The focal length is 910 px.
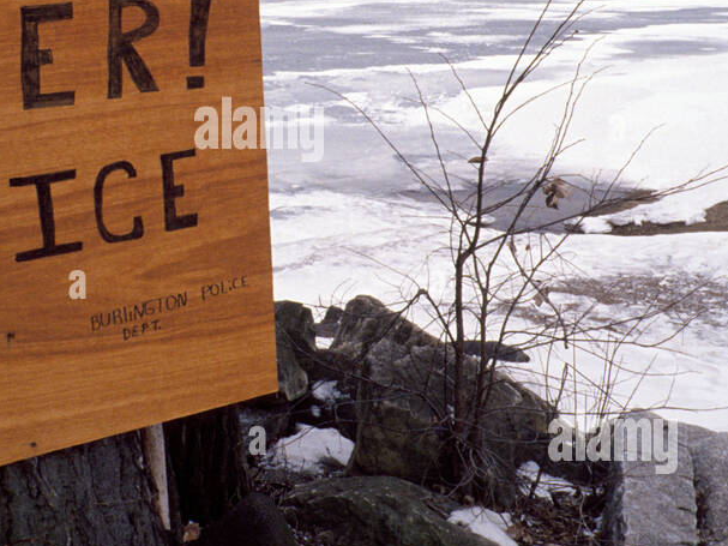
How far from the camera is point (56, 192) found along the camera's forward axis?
1.65m

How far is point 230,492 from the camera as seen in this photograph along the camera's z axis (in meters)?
3.22

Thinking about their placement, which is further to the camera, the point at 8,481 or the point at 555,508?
the point at 555,508

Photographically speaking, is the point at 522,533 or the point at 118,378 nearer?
the point at 118,378

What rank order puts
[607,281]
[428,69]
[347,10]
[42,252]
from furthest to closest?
[347,10], [428,69], [607,281], [42,252]

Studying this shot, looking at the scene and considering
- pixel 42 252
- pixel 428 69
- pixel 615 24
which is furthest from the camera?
pixel 615 24

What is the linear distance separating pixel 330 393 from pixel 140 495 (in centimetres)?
244

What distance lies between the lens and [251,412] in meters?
3.99

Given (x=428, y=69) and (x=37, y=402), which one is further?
(x=428, y=69)

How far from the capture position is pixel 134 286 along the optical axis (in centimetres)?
179

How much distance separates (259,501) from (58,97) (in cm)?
174

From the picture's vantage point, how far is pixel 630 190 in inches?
360

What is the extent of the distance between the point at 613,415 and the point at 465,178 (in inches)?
202

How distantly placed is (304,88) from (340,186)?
575cm

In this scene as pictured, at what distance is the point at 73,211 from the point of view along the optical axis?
168cm

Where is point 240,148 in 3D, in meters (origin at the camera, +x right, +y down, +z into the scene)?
(-0.26, -0.26, 1.88)

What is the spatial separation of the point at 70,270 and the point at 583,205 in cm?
729

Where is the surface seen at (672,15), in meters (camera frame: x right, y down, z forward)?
(9.43, -7.99, 28.56)

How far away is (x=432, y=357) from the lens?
398 centimetres

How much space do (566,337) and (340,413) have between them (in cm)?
116

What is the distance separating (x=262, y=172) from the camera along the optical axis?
193cm

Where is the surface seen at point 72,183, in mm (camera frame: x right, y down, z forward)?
(-556, -170, 1670)

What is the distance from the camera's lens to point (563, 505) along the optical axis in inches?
152
